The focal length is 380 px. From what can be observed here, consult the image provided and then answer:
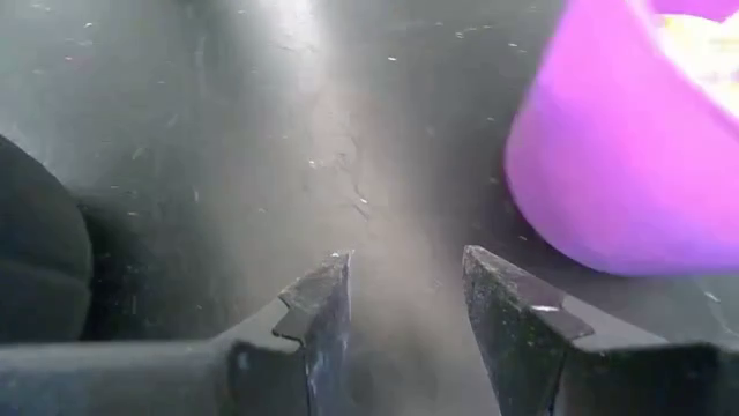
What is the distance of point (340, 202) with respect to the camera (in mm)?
192

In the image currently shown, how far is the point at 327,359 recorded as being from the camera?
0.08 meters

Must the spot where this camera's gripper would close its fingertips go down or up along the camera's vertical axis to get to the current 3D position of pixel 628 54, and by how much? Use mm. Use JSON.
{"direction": "up", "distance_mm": 57}

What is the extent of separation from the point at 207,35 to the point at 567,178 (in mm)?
215

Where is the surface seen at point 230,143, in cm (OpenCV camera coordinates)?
(-7.4, -3.3, 20.2)

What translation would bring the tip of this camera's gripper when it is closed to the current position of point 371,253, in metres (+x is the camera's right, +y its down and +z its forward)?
(-0.009, 0.005, 0.074)

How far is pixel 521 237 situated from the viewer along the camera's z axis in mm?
189

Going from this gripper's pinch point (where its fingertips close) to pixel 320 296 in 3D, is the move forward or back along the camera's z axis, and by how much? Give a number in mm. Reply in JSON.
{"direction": "back", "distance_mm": 34}

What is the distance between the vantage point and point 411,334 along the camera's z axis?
171 mm

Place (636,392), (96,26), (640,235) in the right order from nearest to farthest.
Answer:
(636,392)
(640,235)
(96,26)

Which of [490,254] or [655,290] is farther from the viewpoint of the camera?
[655,290]

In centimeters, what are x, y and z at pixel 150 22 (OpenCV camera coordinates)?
(-13.4, -11.3, 23.0)

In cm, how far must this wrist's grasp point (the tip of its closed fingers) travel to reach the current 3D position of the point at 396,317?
7.2

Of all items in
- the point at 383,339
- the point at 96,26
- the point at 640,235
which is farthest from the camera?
the point at 96,26

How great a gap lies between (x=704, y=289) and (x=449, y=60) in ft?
0.58

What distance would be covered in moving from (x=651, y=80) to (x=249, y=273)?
0.544ft

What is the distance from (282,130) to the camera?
206 mm

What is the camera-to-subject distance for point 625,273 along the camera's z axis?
171 mm

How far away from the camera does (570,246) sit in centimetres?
17.1

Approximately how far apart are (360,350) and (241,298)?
0.196 feet

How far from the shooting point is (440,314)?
0.17m

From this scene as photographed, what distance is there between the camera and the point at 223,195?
0.19 meters

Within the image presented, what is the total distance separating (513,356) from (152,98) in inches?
8.75

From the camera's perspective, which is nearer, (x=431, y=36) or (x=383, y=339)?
(x=383, y=339)

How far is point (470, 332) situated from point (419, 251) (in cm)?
4.4

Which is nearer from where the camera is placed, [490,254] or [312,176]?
[490,254]

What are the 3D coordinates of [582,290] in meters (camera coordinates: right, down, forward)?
(0.104, 0.041, 0.180)
